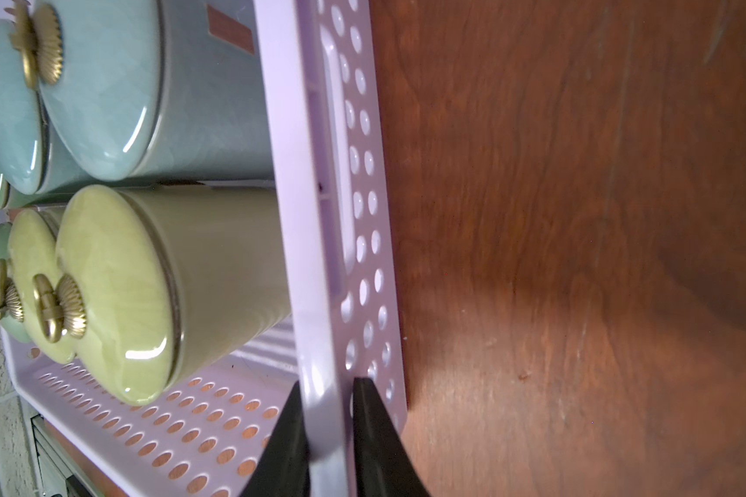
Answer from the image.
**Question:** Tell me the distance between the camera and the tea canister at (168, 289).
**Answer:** Close to 10.1 centimeters.

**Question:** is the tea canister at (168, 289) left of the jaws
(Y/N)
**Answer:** Y

